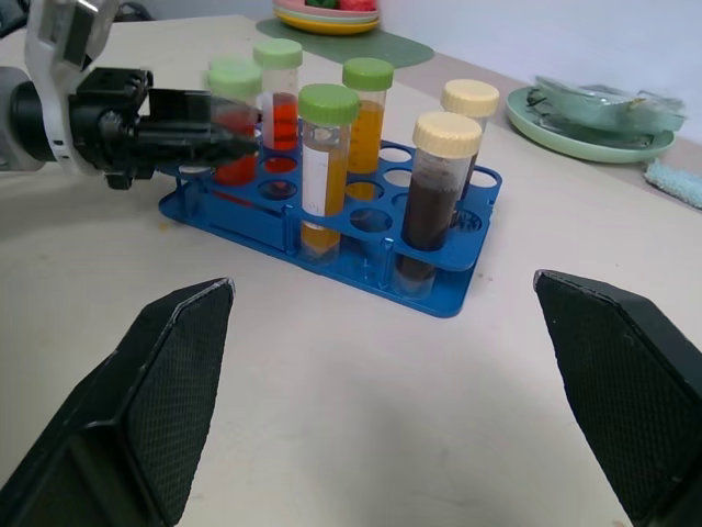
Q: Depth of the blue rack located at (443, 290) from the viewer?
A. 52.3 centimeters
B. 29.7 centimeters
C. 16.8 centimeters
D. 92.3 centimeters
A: B. 29.7 centimeters
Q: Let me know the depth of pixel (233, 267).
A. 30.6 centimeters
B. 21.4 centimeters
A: A. 30.6 centimeters
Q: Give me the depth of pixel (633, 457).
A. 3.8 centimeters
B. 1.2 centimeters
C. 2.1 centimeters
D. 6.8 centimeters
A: D. 6.8 centimeters
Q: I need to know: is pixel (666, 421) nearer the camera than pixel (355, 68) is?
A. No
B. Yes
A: B. Yes
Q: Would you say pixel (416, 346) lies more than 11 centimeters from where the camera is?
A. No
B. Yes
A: B. Yes
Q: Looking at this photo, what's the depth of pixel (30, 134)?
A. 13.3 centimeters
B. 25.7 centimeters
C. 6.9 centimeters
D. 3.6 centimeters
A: B. 25.7 centimeters
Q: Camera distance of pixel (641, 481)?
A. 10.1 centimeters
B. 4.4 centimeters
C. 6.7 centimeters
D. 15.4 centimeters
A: C. 6.7 centimeters
